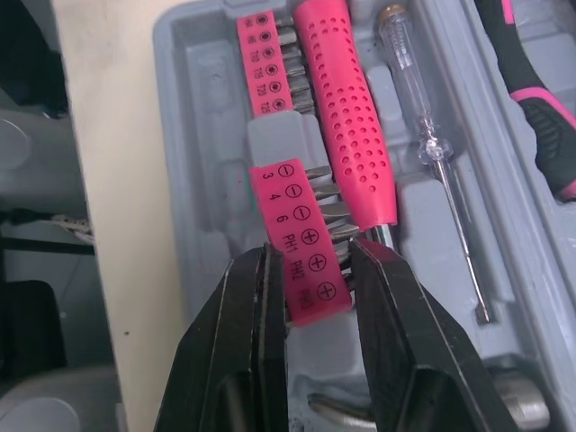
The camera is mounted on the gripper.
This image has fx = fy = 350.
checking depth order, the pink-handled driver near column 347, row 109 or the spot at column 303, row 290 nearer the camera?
the spot at column 303, row 290
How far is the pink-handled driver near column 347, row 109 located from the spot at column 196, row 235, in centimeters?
7.2 centimeters
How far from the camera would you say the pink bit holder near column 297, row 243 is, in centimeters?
10.2 centimeters
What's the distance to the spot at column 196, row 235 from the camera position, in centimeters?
12.4 centimeters
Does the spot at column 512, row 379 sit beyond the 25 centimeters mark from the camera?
no
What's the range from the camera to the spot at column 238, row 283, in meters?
0.073 meters
